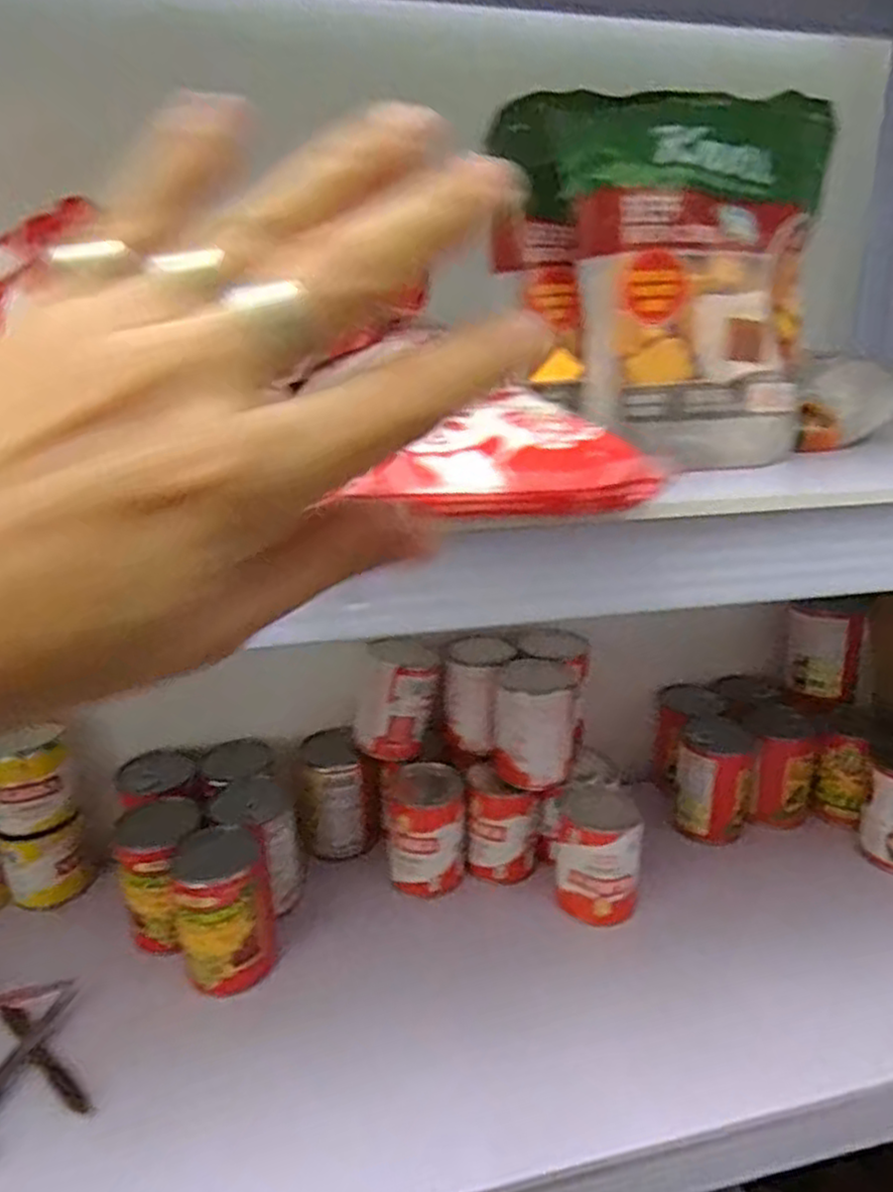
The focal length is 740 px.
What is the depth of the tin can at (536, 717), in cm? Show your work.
Opposite edges: (540, 659), (528, 791)
Physical size ≈ 12.6 cm
Size in the image = √((540 − 528)² + (791 − 659)²) = 133 px
Distance = focal length × physical size ÷ size in the image = 740 × 12.6 ÷ 133 = 70.1 cm
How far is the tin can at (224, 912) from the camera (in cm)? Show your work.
Opposite edges: (211, 827), (235, 995)
Physical size ≈ 14.0 cm
Size in the image = √((235 − 211)² + (995 − 827)²) = 170 px
Distance = focal length × physical size ÷ size in the image = 740 × 14.0 ÷ 170 = 60.9 cm
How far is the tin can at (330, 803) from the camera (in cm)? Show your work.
Opposite edges: (331, 728), (337, 861)
Physical size ≈ 13.8 cm
Size in the image = √((337 − 331)² + (861 − 728)²) = 133 px
Distance = focal length × physical size ÷ size in the image = 740 × 13.8 ÷ 133 = 76.8 cm
